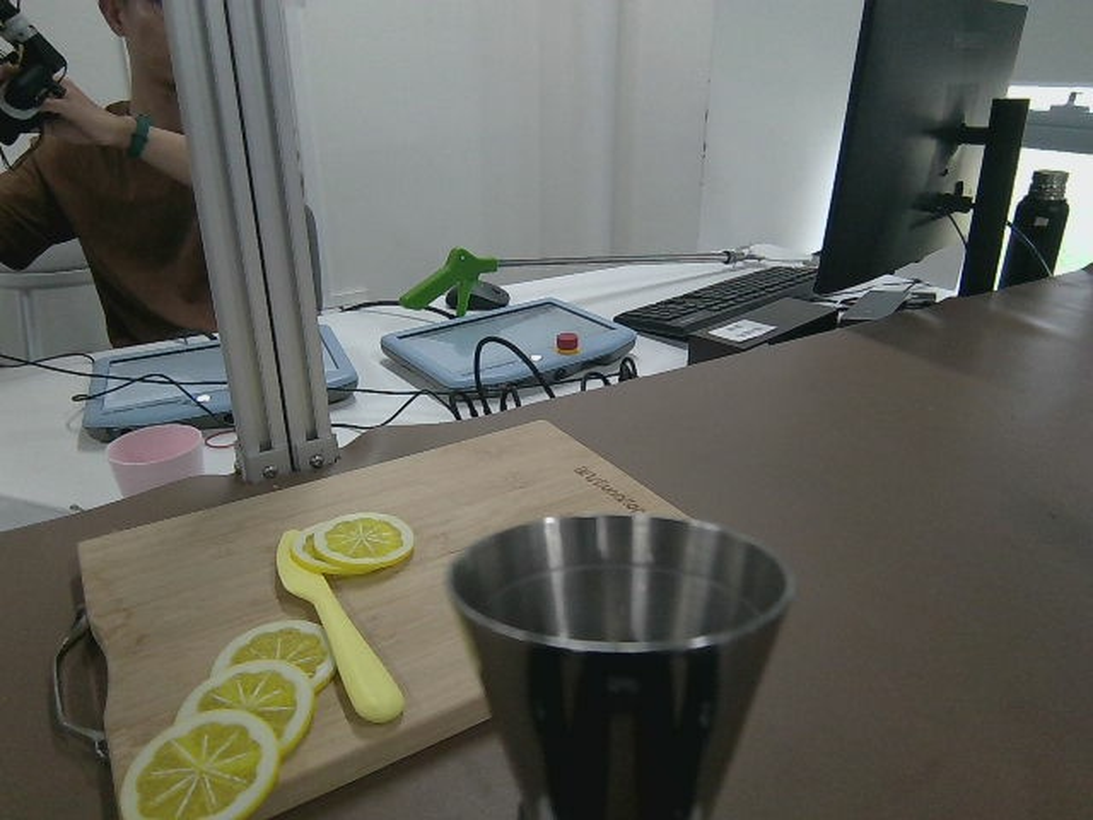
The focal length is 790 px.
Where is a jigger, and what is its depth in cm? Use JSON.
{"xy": [654, 691], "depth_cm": 15.8}
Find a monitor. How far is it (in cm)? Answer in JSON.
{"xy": [931, 132], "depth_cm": 96.1}
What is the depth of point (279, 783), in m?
0.317
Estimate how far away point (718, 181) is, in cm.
236.9
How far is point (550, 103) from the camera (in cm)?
267.2
